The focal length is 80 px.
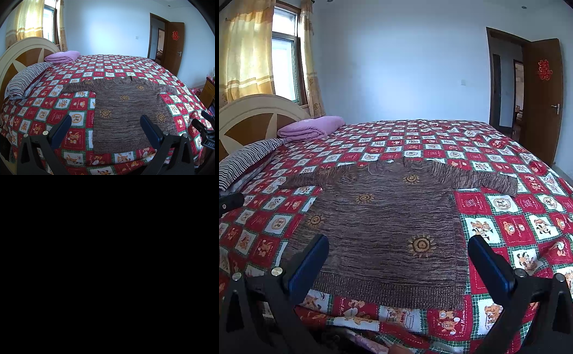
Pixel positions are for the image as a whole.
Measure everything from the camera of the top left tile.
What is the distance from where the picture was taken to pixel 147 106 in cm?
38.3

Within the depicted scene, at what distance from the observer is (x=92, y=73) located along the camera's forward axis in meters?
0.692

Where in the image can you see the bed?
[53,102]

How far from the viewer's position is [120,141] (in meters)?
0.258

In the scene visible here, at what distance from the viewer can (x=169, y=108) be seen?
1.176 feet

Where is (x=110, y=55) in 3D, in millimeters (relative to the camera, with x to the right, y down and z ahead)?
(104, -683, 1444)

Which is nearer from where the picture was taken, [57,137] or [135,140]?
[57,137]

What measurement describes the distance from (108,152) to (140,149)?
0.396 ft

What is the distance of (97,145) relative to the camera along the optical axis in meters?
0.246

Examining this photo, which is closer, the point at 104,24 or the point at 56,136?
the point at 56,136

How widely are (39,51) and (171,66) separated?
3352mm

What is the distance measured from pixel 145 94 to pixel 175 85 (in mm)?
438

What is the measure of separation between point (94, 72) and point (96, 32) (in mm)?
1722

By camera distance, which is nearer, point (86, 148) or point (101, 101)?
point (86, 148)

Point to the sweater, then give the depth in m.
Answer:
[129, 107], 0.385 m

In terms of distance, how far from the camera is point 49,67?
971mm

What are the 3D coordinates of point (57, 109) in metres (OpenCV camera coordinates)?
(-0.241, 0.093, 0.359)

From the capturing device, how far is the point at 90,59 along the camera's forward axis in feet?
3.715

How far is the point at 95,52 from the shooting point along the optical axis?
2.053m
